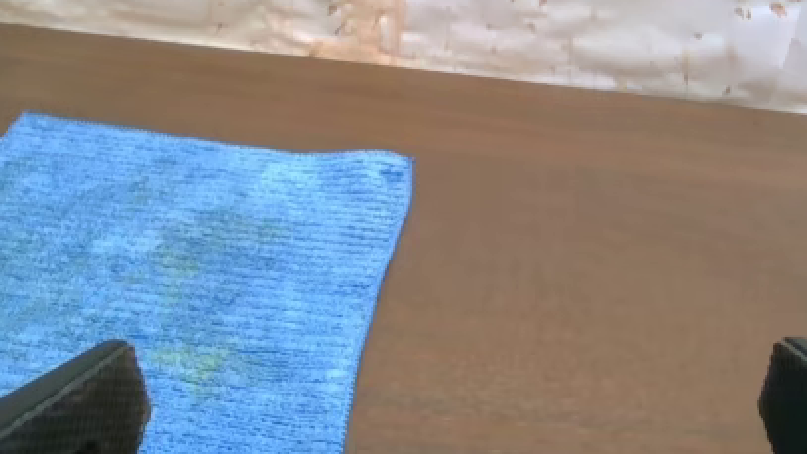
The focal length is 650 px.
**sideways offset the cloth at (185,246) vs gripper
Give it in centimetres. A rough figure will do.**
left by 16

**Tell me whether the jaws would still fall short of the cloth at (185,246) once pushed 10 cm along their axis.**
Yes.

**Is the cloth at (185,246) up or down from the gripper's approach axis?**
down

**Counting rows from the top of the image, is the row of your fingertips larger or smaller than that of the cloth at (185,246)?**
Larger.

